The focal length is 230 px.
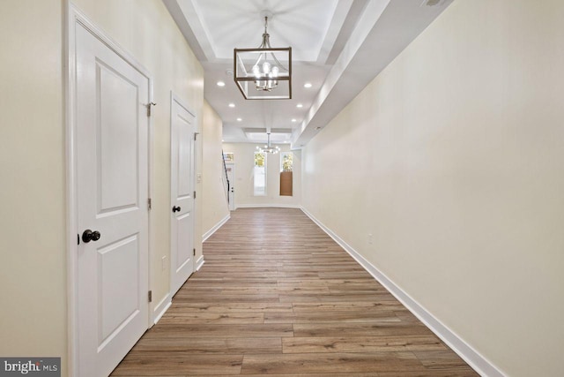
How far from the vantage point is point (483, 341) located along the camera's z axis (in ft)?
4.97

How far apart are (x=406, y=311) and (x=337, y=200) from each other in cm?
280

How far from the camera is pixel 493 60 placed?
1.46 metres

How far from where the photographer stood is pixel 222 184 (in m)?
6.75

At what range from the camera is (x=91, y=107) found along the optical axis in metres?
1.29

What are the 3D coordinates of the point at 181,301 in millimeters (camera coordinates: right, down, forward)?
(-1028, 1160, 2338)

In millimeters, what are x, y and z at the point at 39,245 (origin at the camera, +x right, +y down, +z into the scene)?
(-1088, 257, 1020)

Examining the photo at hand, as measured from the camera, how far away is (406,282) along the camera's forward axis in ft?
7.72

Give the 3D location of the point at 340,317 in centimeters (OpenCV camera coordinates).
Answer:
(54, 119, 210)

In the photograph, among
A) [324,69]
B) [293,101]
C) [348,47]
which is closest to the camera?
[348,47]

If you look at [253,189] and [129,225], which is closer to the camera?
[129,225]

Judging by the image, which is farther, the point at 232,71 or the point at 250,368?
the point at 232,71

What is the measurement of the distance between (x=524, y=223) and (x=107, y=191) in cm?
248

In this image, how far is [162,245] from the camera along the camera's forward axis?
2.16 metres

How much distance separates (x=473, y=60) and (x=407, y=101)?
770mm

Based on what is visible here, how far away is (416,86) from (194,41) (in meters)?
2.53

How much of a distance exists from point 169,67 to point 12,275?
81.8 inches

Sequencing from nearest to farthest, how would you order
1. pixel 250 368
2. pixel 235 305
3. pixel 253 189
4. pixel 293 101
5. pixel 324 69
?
pixel 250 368
pixel 235 305
pixel 324 69
pixel 293 101
pixel 253 189

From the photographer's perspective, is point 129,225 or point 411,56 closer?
point 129,225

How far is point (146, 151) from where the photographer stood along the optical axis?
6.10ft

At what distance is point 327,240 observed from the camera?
16.0 ft

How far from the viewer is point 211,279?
113 inches

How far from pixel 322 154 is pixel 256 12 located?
4131 mm
